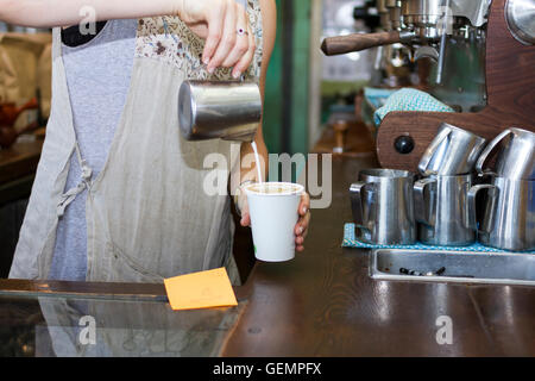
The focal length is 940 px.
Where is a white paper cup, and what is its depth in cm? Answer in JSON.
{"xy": [274, 219], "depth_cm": 128.5}
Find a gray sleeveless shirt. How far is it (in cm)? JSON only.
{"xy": [92, 127], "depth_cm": 150.1}
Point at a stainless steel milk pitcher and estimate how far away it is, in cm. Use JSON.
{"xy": [219, 110], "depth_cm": 123.0}
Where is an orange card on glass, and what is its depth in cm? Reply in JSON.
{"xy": [200, 291], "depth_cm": 125.5}
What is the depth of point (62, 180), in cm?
149.5
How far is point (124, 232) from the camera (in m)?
1.545
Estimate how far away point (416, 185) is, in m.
1.484
